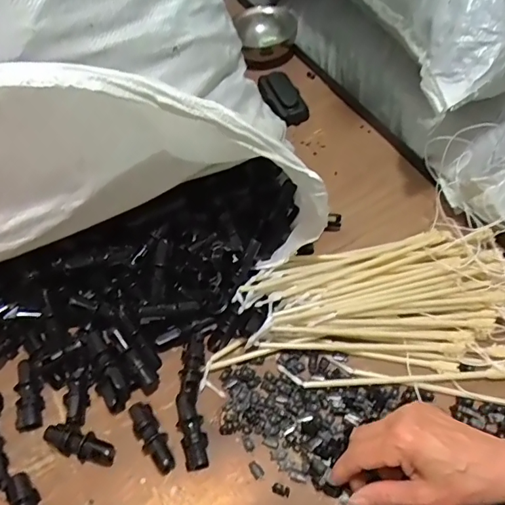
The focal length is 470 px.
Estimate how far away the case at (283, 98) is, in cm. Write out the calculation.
Edge pixels: (265, 74), (302, 122)
Actual size ~ 9.1 cm
Apparent size = sqrt((302 - 265)**2 + (122 - 74)**2) = 61 px
Distance from the camera = focal length * actual size / apparent size = 470 * 9.1 / 61 = 70.1 cm
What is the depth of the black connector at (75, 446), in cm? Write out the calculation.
Edge pixels: (43, 434), (114, 455)
Actual size ~ 6.8 cm
Apparent size = sqrt((114 - 43)**2 + (455 - 434)**2) = 74 px
Distance from the camera = focal length * actual size / apparent size = 470 * 6.8 / 74 = 43.2 cm
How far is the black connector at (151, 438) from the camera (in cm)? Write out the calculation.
Edge pixels: (134, 403), (170, 471)
Actual size ~ 7.1 cm
Apparent size = sqrt((170 - 134)**2 + (471 - 403)**2) = 77 px
Distance from the camera = focal length * actual size / apparent size = 470 * 7.1 / 77 = 43.3 cm
